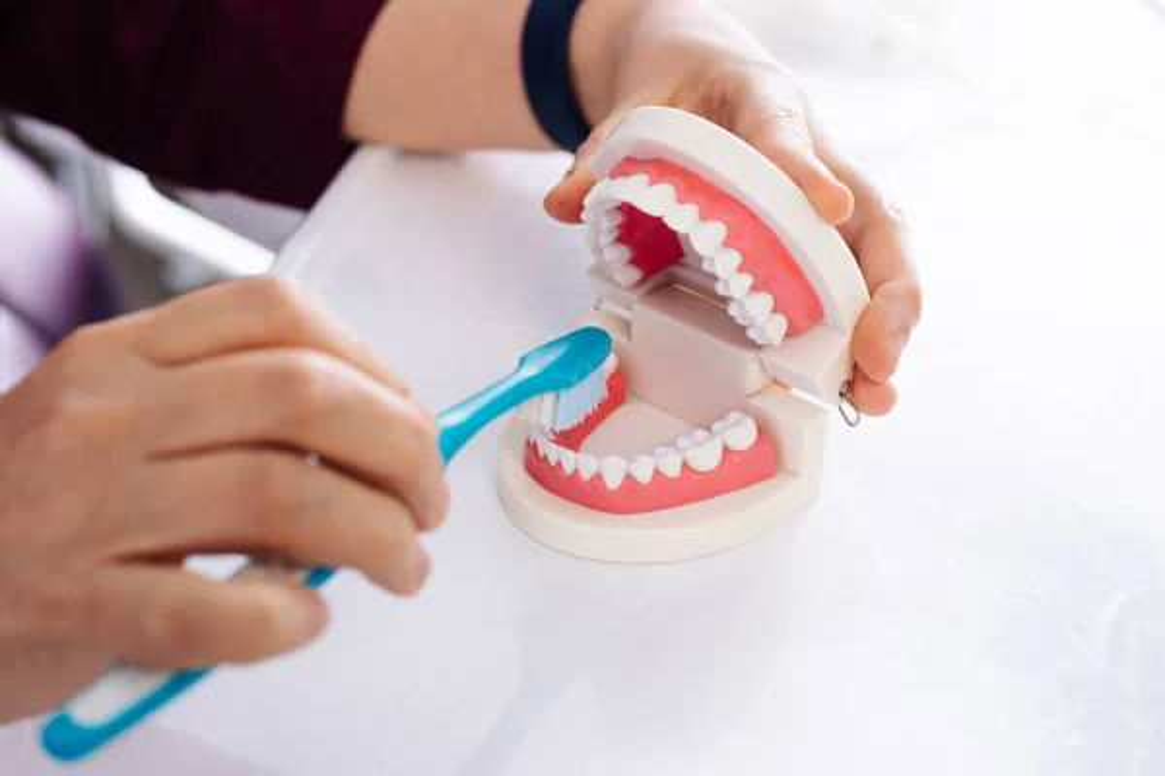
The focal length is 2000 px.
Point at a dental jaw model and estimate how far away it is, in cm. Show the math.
Location: (694, 354)
Opposite edges: (643, 559), (744, 144)
Size in pixels = √((744 − 643)² + (559 − 144)²) = 427 px
True size ≈ 11.6 cm
Depth = focal length × true size / size in pixels = 2000 × 11.6 / 427 = 54.3 cm
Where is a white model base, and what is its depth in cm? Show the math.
Location: (653, 526)
Opposite edges: (501, 503), (812, 499)
Size in pixels = √((812 − 501)² + (503 − 499)²) = 311 px
True size ≈ 8.4 cm
Depth = focal length × true size / size in pixels = 2000 × 8.4 / 311 = 54.0 cm
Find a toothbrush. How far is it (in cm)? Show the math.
Location: (527, 388)
Opposite edges: (49, 753), (608, 334)
Size in pixels = √((608 − 49)² + (753 − 334)²) = 699 px
True size ≈ 17.7 cm
Depth = focal length × true size / size in pixels = 2000 × 17.7 / 699 = 50.6 cm
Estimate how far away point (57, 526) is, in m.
0.431
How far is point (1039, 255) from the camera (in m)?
0.659
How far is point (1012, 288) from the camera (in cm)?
64.3
